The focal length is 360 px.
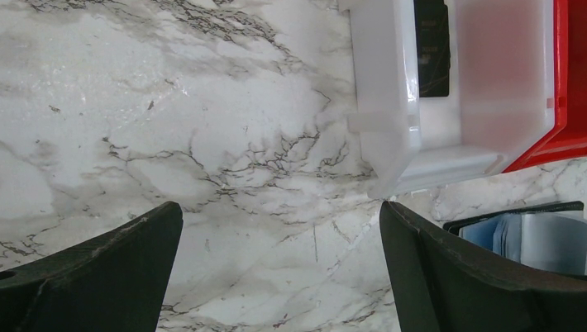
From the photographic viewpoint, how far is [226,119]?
25.2 centimetres

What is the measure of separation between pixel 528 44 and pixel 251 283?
0.260m

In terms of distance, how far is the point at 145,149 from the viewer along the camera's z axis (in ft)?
0.781

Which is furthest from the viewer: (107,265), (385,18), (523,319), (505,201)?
(505,201)

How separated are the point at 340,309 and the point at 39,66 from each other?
0.900 feet

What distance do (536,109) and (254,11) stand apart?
20.6 cm

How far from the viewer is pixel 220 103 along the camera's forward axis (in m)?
0.250

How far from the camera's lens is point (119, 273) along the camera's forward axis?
9.6 centimetres

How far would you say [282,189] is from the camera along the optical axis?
270mm

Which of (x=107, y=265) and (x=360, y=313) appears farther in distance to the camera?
(x=360, y=313)

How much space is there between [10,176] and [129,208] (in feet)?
0.228

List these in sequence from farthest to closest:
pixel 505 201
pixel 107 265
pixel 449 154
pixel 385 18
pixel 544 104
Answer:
1. pixel 505 201
2. pixel 449 154
3. pixel 544 104
4. pixel 385 18
5. pixel 107 265

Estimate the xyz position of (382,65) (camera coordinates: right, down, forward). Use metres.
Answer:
(0.057, -0.064, 0.227)

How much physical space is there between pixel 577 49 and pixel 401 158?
0.758 ft

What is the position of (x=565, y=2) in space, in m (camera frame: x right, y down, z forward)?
(0.181, -0.109, 0.233)

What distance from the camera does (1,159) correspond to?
0.215 meters

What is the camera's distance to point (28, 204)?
0.727 ft

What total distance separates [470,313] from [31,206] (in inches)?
9.77

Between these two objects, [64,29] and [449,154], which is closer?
[64,29]

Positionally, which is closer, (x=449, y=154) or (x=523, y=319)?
(x=523, y=319)

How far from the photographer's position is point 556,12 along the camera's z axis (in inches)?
9.10

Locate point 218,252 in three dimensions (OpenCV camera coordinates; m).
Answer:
(-0.054, 0.063, 0.260)

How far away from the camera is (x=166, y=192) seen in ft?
0.804
